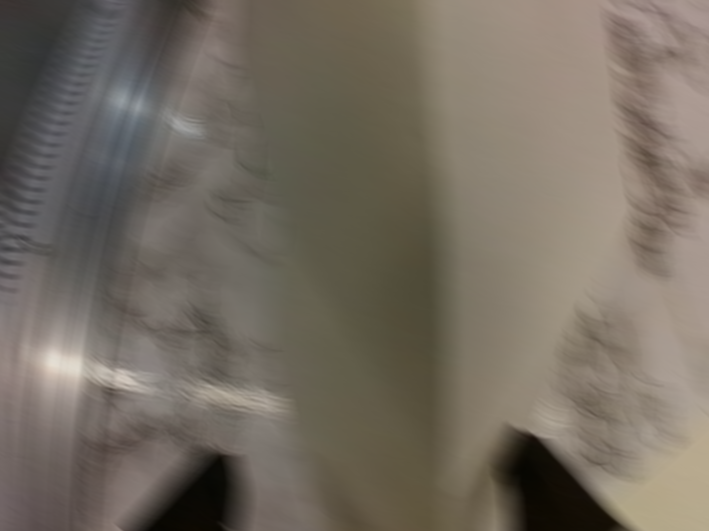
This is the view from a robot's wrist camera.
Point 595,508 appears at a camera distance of 64mm.
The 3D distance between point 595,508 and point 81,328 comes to 315mm.
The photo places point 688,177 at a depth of 324mm.
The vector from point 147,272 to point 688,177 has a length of 434mm.
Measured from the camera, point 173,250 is 298mm away.
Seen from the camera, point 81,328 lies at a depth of 281mm.
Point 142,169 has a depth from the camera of 319mm.
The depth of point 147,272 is 293mm.
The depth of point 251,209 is 308mm.
